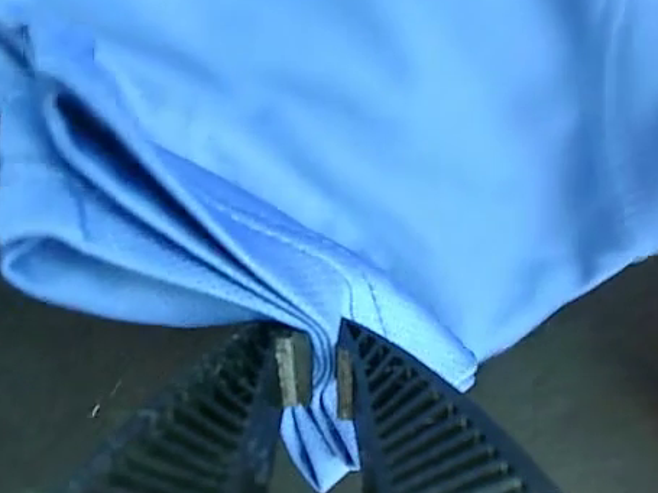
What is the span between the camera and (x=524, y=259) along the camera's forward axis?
0.541 feet

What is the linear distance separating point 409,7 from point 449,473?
0.10 m

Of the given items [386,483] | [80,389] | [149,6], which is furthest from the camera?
[80,389]

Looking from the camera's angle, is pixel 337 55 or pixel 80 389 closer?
pixel 337 55

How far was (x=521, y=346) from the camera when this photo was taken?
0.20m

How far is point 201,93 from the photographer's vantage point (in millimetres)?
148

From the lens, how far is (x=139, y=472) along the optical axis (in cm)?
8.8

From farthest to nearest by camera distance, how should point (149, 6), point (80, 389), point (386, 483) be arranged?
point (80, 389) → point (149, 6) → point (386, 483)

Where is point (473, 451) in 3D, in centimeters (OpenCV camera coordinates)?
(2.0, 2.9, 9.2)

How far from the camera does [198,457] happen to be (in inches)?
3.65

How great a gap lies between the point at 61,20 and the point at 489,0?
0.10 metres

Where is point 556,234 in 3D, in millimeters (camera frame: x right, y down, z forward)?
(57, -3, 163)

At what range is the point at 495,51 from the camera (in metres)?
0.15

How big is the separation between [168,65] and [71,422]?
0.11 meters

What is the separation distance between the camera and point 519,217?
16.3cm

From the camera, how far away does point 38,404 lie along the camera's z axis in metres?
0.19

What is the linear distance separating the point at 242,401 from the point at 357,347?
26 millimetres

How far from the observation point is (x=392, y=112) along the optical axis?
0.503 ft

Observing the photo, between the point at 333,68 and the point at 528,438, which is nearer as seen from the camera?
the point at 333,68

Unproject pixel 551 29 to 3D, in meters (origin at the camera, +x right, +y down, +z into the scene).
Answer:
(0.051, -0.050, 0.150)

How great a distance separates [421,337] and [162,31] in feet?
0.30

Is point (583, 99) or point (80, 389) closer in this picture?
point (583, 99)
